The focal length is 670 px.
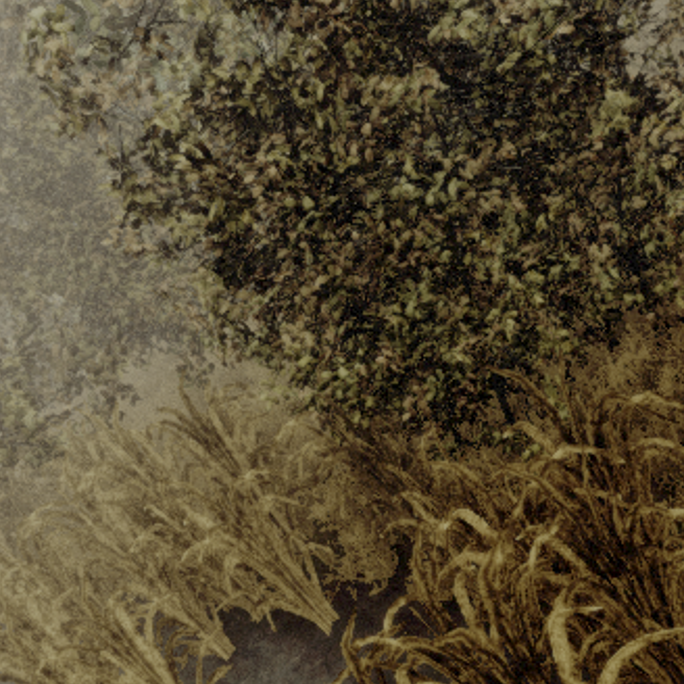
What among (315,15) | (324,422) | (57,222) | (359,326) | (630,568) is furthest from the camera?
(57,222)

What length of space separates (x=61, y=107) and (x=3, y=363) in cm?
520

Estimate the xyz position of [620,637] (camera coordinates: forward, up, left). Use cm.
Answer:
(251, -114, -108)

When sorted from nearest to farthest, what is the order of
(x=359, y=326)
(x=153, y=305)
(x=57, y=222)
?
(x=359, y=326) → (x=57, y=222) → (x=153, y=305)

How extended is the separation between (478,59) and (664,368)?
261 centimetres

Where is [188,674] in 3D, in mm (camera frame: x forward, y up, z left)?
(5663, -2812, 1277)

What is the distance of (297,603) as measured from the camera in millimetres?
4915

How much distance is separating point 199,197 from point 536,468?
2.10 metres

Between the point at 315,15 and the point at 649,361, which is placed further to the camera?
the point at 649,361

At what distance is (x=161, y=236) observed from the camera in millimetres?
9665

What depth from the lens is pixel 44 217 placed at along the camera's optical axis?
8569mm

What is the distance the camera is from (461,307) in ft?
14.0

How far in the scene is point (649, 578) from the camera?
2715 millimetres

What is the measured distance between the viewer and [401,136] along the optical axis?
364 cm

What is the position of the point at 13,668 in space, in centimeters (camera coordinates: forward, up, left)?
(550, -264, 264)

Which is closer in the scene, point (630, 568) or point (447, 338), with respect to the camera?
point (630, 568)

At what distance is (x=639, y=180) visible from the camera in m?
4.43

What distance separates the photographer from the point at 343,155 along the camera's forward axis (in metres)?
3.45

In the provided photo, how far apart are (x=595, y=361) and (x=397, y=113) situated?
3096 millimetres

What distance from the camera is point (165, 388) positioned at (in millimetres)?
11956

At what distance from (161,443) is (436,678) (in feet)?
21.7

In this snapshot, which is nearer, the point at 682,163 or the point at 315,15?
the point at 315,15

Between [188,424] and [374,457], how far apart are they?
1698 mm
